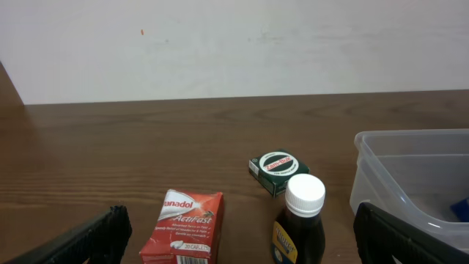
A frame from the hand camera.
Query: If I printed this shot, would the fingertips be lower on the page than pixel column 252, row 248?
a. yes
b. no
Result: b
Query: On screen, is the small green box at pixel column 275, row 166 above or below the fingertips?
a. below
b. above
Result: b
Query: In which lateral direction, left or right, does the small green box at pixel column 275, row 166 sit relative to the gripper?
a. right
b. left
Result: a
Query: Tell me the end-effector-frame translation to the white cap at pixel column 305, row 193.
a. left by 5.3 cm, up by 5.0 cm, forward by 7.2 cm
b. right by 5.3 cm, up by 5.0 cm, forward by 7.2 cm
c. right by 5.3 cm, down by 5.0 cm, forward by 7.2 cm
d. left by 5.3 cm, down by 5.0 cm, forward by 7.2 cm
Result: c
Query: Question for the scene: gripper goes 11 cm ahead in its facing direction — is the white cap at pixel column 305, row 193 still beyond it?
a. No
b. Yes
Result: a
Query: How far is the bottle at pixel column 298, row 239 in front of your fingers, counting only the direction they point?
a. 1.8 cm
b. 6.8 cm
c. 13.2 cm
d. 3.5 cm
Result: b
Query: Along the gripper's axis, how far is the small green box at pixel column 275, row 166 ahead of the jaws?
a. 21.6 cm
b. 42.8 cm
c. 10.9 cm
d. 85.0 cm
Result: a
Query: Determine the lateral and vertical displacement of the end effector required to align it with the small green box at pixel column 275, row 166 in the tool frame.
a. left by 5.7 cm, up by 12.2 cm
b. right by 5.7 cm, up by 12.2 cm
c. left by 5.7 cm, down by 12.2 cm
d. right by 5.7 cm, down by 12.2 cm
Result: d
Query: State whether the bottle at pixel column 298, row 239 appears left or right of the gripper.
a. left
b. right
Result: b
